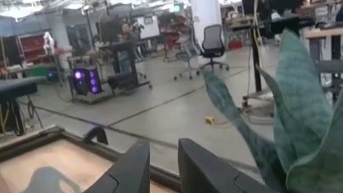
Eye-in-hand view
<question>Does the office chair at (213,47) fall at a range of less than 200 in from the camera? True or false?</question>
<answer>false</answer>
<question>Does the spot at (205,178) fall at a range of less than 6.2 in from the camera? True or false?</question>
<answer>true</answer>
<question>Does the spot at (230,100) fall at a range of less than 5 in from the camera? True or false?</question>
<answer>false</answer>
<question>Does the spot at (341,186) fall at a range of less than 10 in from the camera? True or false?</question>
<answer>true</answer>
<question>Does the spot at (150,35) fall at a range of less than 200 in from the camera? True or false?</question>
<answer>false</answer>
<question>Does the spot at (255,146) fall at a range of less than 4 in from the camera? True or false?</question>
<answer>false</answer>
